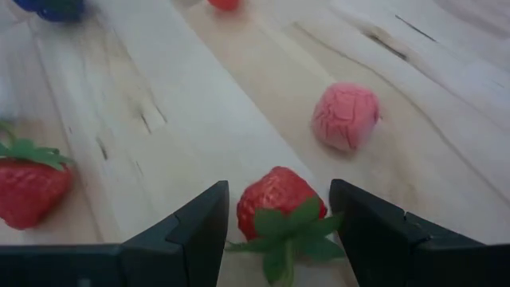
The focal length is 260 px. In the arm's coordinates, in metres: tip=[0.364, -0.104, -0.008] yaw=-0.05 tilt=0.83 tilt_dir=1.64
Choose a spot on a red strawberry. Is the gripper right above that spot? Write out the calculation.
Red strawberry: at (274, 202)
Going straight down, the gripper lands at: (281, 188)
Offset right in the picture ≈ -0.002 m
Offset up in the picture ≈ -0.010 m
Picture right, in the arm's axes = (cos(yaw), sin(yaw)) = (cos(-0.05), sin(-0.05)) = (0.999, -0.050)
Picture up, in the arm's axes = (-sin(yaw), cos(yaw)) = (0.050, 0.999)
Move = offset right · picture right + offset up · picture up = -0.002 · (0.999, -0.050) + (-0.010) · (0.050, 0.999) = (-0.002, -0.010) m
Goal = tip + move = (0.364, -0.104) + (-0.002, -0.010) = (0.362, -0.114) m
Distance to move = √((-0.002)² + (-0.010)²) = 0.010 m
Lined up (within 0.02 m)? 0.010 < 0.02, so yes
